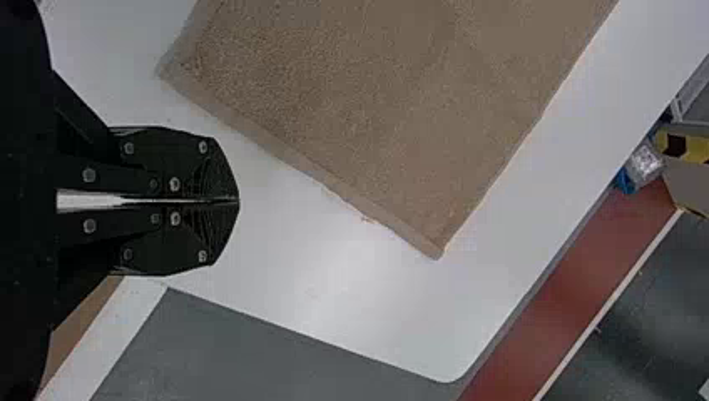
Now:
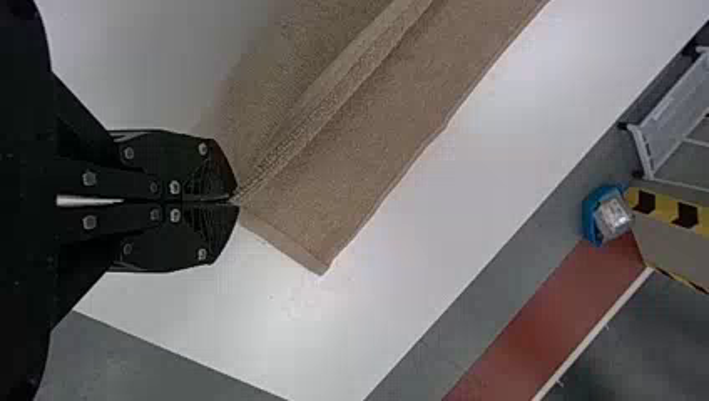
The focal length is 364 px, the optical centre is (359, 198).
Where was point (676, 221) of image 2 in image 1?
[707, 161]
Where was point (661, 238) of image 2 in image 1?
[690, 177]
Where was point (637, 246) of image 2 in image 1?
[668, 190]
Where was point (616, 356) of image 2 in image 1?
[649, 298]
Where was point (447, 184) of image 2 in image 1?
[540, 167]
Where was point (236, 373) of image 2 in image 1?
[376, 354]
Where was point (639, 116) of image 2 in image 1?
hidden
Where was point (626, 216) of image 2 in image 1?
[657, 161]
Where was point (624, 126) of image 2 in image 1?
hidden
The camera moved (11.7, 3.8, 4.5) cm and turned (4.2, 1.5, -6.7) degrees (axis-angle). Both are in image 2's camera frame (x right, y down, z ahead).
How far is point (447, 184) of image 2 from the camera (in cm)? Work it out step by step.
In image 1: (540, 167)
Lens distortion: small
Corrected for the turn = (540, 167) rotated by (-4.2, -1.5, 6.7) degrees = (529, 214)
Parallax in x = 529 - 447 = 82 px
Pixels from centre = 529 - 359 = 170 px
Depth = (focal length × move right - pixels from centre × move ahead) / parallax = (364 × 11.7 - 170 × 4.5) / 82 = (4258.8 - 765) / 82 = 3493.8 / 82 = 42.6 cm
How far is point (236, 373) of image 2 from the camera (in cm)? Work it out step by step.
In image 1: (376, 354)
Lens distortion: small
Corrected for the turn = (376, 354) rotated by (-4.2, -1.5, 6.7) degrees = (346, 387)
Parallax in x = 346 - 236 = 110 px
Pixels from centre = 346 - 359 = -13 px
Depth = (focal length × move right - pixels from centre × move ahead) / parallax = (364 × 11.7 - (-13) × 4.5) / 110 = (4258.8 - (-58.5)) / 110 = 4317.3 / 110 = 39.2 cm
